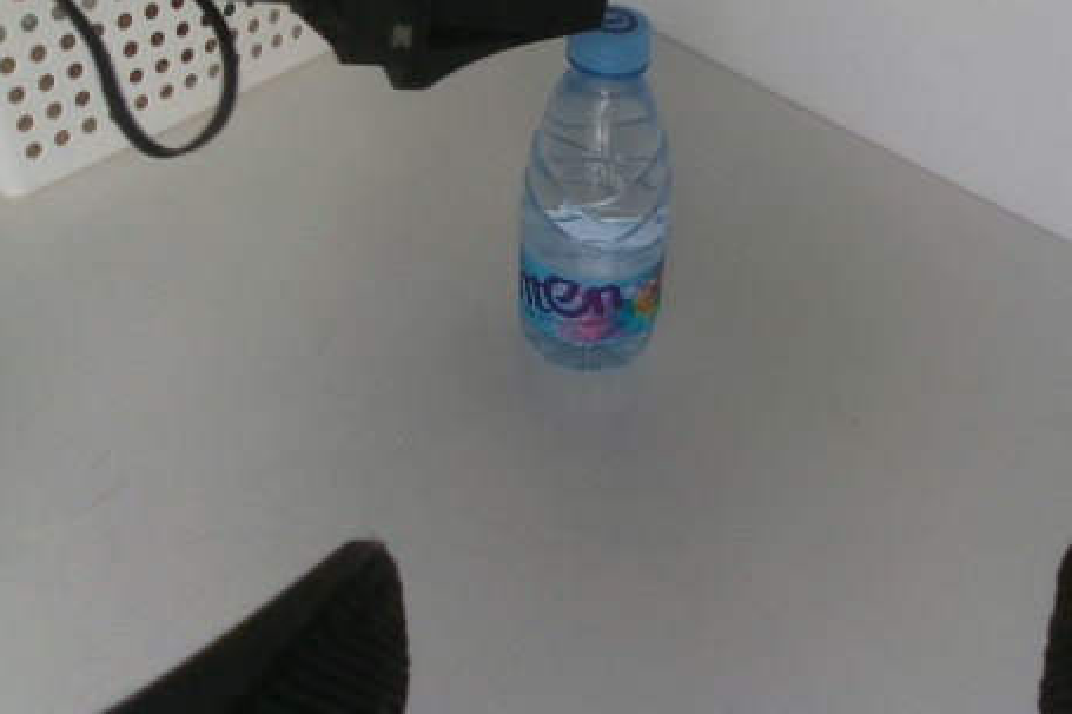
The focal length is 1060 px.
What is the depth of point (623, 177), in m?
0.434
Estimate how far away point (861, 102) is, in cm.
67.6
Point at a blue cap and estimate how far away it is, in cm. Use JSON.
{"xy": [611, 48], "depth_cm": 40.1}
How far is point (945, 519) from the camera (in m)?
0.459
